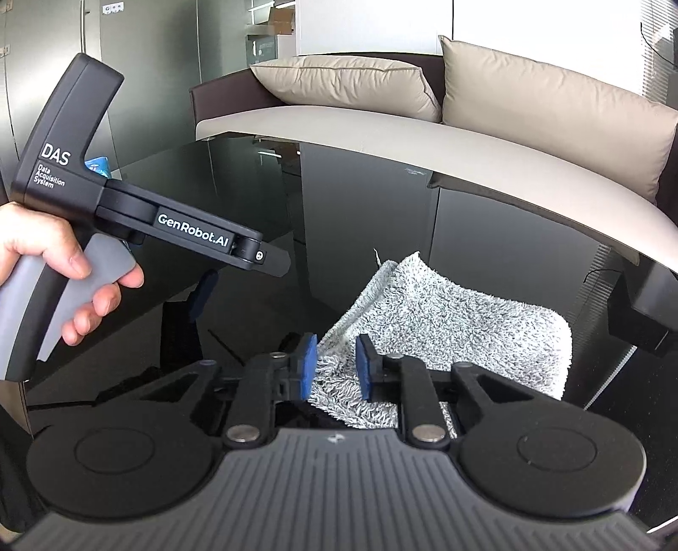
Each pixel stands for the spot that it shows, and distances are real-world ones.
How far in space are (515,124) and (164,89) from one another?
286.1 centimetres

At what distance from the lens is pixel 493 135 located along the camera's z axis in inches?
39.48

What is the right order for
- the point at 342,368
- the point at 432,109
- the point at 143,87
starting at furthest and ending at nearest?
the point at 143,87 → the point at 432,109 → the point at 342,368

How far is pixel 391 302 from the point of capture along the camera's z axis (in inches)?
8.67

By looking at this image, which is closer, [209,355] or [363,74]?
[209,355]

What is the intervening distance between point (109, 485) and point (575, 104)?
1.243 m

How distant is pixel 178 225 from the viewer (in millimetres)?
133

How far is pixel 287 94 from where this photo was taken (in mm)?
1430

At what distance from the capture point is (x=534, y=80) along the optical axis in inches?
31.20

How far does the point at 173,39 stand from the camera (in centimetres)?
205.8

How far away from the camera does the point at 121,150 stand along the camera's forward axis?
87.23 inches

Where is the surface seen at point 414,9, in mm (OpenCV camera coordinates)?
(392, -1312, 1156)

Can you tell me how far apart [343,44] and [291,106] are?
601 millimetres

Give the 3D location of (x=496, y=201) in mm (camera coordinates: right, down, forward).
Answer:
(233, -98, 412)

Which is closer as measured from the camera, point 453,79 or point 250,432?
point 250,432

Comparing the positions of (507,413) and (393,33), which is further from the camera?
(393,33)

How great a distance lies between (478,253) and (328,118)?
3.105 ft

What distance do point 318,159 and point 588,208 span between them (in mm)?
579

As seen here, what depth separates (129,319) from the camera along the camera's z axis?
234mm

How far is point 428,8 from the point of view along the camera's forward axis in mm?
1110

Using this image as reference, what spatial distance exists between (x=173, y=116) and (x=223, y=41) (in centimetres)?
94.9

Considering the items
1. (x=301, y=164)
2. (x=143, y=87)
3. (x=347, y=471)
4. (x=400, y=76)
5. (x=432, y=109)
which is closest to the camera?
(x=347, y=471)

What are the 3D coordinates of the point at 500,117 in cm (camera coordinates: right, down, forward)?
(59.6, -55.1, 94.2)
